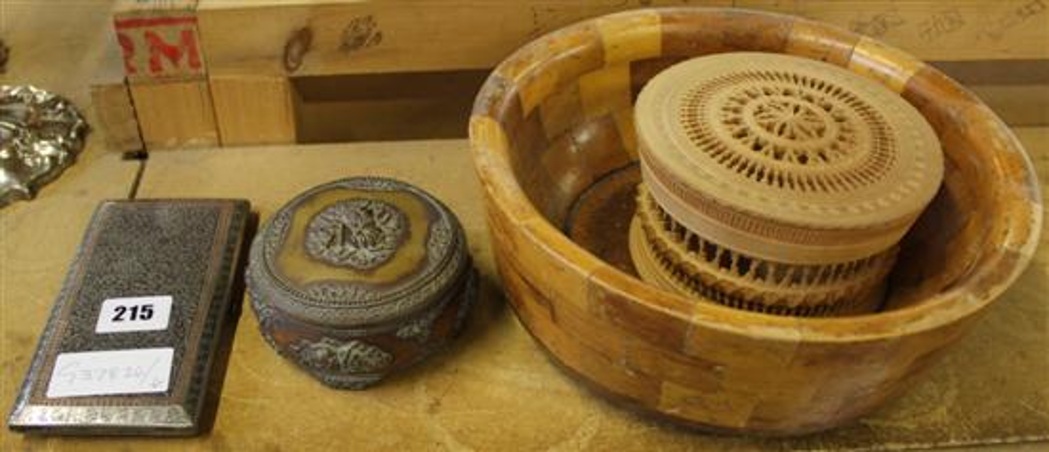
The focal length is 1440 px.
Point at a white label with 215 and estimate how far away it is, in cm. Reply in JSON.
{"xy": [134, 313], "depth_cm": 64.1}
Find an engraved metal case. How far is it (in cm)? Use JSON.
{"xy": [143, 269], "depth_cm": 65.9}
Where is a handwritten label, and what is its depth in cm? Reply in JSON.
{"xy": [111, 372], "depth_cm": 61.6}
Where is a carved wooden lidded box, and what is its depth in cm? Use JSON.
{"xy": [777, 184], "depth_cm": 56.6}
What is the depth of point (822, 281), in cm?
58.9
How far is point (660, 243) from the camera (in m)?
0.612
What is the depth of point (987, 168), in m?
0.596
